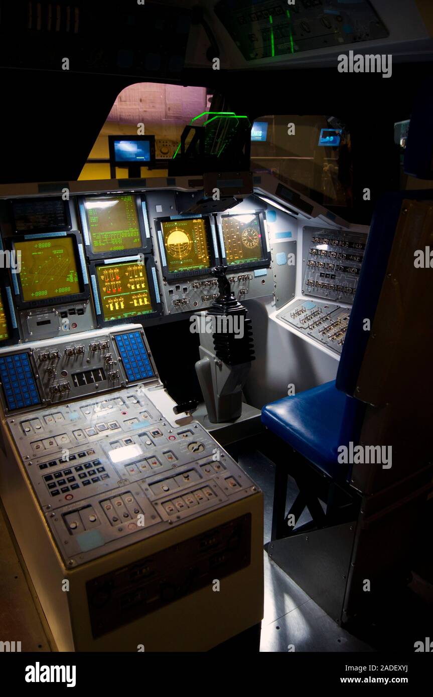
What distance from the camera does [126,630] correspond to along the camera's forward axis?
1.44m

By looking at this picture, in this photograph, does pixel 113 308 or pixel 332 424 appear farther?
pixel 113 308

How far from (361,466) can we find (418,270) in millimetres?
732

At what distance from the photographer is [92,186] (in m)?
2.17

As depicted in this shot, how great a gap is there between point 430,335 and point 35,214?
196 centimetres

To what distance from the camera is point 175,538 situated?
1480 millimetres

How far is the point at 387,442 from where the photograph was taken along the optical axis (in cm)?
164

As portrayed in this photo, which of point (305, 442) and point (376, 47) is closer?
point (305, 442)

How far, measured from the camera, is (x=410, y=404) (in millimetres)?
1640

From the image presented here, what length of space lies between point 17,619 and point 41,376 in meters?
1.03

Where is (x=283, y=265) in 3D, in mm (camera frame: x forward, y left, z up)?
(3285, -474, 586)

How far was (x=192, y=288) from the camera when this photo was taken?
2.94 meters

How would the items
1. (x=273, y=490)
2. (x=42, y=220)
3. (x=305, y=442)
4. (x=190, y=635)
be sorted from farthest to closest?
(x=273, y=490) → (x=42, y=220) → (x=305, y=442) → (x=190, y=635)

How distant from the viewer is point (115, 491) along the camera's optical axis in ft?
5.32

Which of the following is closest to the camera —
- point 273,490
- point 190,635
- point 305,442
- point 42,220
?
point 190,635

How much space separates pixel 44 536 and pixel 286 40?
2850mm

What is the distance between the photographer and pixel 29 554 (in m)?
1.93

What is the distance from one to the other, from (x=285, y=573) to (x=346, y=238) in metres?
2.00

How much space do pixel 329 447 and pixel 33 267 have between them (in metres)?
1.71

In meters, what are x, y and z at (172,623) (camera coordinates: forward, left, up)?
(1.52, 0.14, -0.90)

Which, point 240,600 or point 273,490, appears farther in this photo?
point 273,490

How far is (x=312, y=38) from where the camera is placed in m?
2.59
